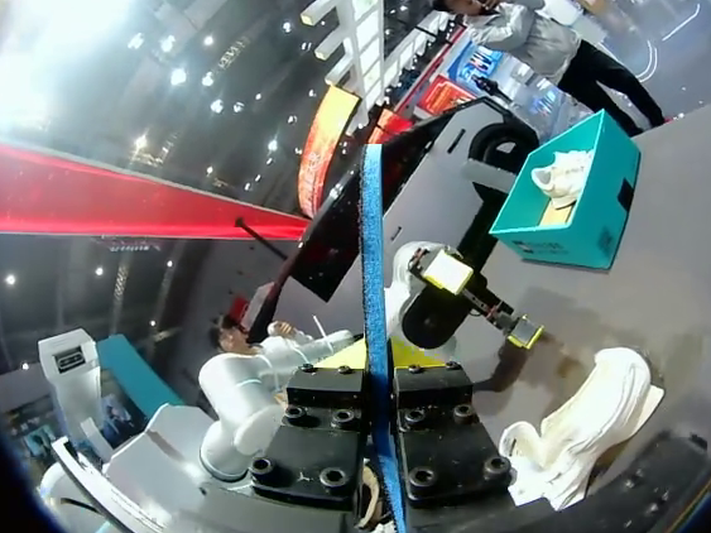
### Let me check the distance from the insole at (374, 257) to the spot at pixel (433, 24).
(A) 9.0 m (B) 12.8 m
(A) 9.0 m

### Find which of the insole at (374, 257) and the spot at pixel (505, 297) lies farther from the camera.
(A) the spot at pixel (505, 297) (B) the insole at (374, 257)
(A) the spot at pixel (505, 297)

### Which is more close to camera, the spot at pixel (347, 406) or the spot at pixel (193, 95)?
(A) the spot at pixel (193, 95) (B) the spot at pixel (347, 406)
(B) the spot at pixel (347, 406)

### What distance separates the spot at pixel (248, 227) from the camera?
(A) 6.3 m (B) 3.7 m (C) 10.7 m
(A) 6.3 m

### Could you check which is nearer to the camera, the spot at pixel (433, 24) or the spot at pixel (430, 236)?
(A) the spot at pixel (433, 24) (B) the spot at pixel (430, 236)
(B) the spot at pixel (430, 236)

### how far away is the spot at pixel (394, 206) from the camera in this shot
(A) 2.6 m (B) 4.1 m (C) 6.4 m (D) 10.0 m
(A) 2.6 m

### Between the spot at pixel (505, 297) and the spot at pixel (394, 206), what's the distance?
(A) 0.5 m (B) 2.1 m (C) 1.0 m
(B) 2.1 m

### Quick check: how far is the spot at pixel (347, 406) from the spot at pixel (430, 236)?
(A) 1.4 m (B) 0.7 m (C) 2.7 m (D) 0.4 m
(C) 2.7 m

